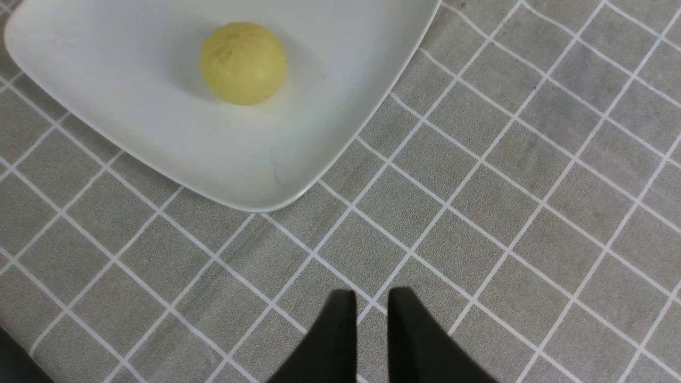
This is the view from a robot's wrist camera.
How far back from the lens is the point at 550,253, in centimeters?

I'd estimate 31.5 cm.

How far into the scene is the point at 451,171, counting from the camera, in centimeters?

The depth is 32.9 cm.

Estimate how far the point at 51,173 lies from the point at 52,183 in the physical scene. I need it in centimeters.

My estimate is 0.8 cm.

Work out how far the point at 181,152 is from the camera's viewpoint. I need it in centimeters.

It's about 32.4 cm away.

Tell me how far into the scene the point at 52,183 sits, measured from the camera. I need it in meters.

The point at 52,183 sits about 0.323 m away.

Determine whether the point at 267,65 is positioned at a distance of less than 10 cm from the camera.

no

